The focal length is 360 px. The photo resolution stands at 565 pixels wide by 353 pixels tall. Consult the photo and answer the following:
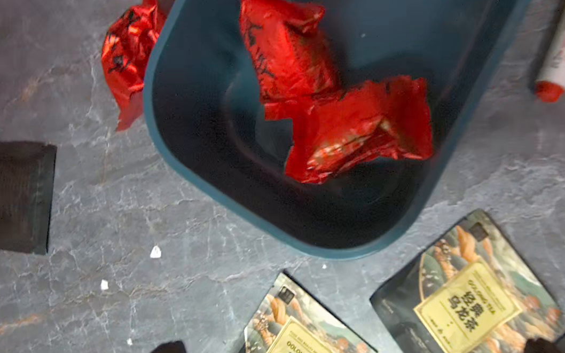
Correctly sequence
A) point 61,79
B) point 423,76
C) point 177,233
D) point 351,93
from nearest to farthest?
1. point 351,93
2. point 423,76
3. point 177,233
4. point 61,79

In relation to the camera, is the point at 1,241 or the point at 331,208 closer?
the point at 331,208

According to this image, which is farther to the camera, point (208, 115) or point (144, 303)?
point (144, 303)

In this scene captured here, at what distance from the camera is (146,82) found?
21.0cm

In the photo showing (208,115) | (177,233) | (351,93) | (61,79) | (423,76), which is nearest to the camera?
(351,93)

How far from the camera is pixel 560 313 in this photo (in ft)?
0.61

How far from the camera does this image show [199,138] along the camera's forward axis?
23.5 cm

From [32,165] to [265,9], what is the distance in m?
0.23

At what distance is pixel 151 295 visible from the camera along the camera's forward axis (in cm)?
28.8

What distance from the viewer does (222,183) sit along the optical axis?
203 mm

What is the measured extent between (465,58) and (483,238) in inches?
4.12

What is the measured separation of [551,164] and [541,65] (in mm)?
57

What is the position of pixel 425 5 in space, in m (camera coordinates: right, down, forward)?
(0.093, -0.104, 0.216)

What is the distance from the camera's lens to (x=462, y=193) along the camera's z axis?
21.0 cm

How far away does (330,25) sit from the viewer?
0.783 ft

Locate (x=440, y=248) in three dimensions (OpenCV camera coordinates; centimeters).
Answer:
(9.9, 4.1, 21.2)

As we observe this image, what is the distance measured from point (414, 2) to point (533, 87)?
0.09 m

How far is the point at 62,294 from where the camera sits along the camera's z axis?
1.034 ft

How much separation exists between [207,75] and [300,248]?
0.415 feet

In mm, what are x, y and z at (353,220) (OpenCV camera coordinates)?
(45, 25, 220)

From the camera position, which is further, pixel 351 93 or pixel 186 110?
pixel 186 110

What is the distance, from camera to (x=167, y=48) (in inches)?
8.24

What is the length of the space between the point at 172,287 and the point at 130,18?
6.84 inches
